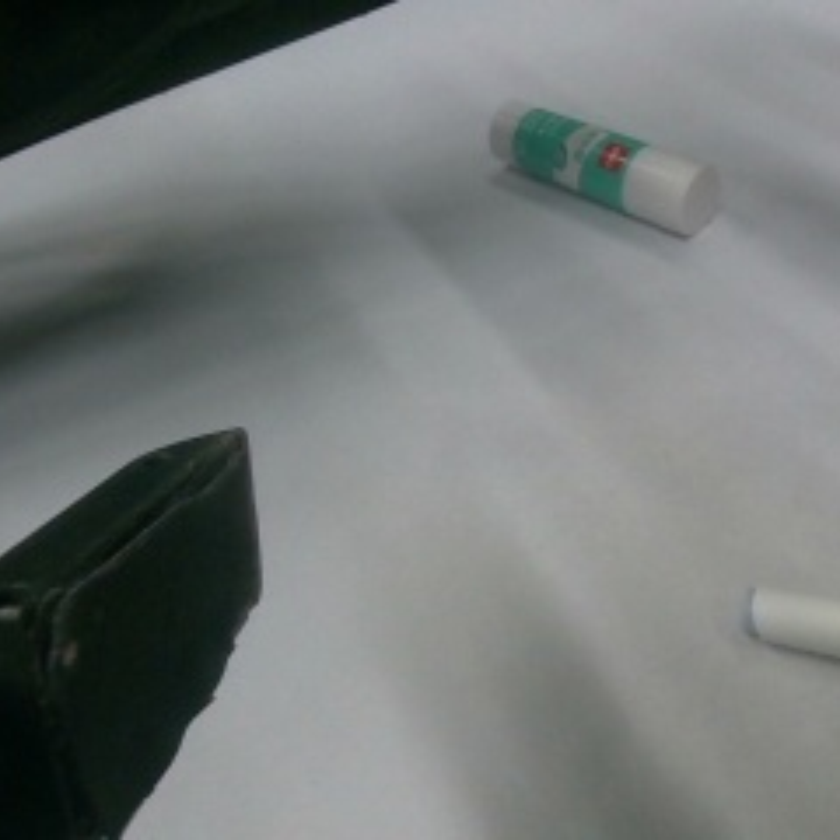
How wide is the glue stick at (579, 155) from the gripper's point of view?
2.3 centimeters
